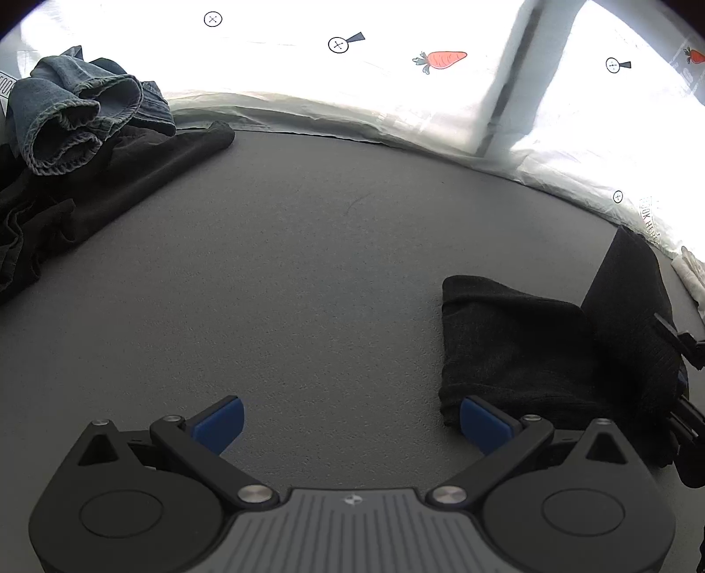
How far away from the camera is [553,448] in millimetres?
80

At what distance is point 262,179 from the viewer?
32.8 centimetres

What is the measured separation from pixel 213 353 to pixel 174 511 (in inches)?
6.60

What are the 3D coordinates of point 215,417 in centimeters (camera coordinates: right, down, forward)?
(-4.9, 3.4, 10.8)

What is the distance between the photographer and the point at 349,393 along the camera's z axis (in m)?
0.208

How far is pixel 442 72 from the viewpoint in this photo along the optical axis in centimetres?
33.8

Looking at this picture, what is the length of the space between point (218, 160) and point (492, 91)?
377mm

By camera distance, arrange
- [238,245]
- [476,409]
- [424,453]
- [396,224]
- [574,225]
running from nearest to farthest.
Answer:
[476,409]
[424,453]
[238,245]
[396,224]
[574,225]

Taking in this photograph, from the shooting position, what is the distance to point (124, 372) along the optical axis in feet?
0.606

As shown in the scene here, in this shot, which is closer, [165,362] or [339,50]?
[165,362]

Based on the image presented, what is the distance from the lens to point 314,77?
1.206ft

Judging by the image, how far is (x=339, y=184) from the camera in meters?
0.340

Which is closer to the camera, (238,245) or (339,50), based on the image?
(238,245)

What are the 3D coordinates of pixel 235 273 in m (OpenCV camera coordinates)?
(-0.092, -0.039, 0.248)

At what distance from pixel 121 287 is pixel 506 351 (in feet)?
0.985

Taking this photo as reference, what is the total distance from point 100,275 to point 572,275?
497 mm

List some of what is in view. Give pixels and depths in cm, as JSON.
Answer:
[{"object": "white printed sheet", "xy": [396, 83], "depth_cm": 36.6}, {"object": "black ribbed knit garment", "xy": [528, 347], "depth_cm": 21.5}]

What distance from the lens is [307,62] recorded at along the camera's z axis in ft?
1.137
